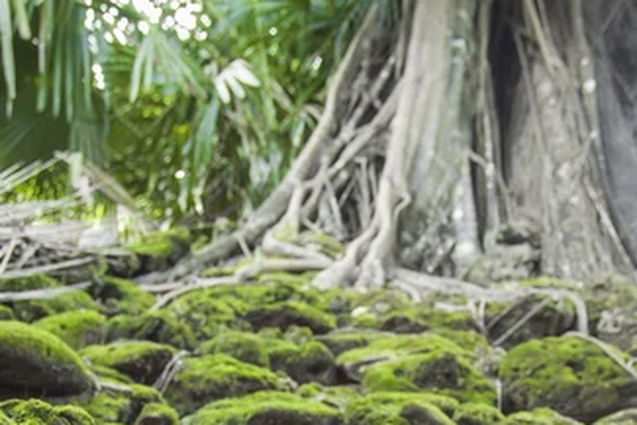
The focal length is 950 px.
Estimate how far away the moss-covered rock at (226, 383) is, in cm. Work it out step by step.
Endpoints: (165, 399), (275, 372)
True size ≈ 25.3 cm
Size in pixels = √((275 - 165)² + (399 - 372)²) = 113 px
Depth = focal length × true size / size in pixels = 950 × 25.3 / 113 = 212.7 cm
